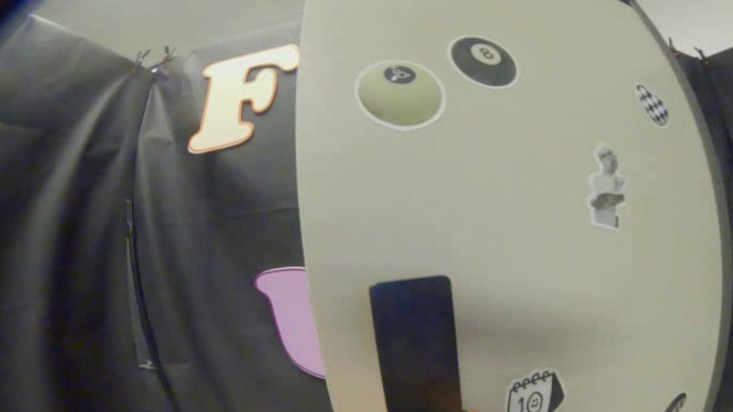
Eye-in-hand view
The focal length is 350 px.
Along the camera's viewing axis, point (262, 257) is 27.7in out.
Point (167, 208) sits 29.0in from the camera.
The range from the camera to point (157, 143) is 30.4in.
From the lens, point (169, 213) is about 28.9in away.
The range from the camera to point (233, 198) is 28.8in.
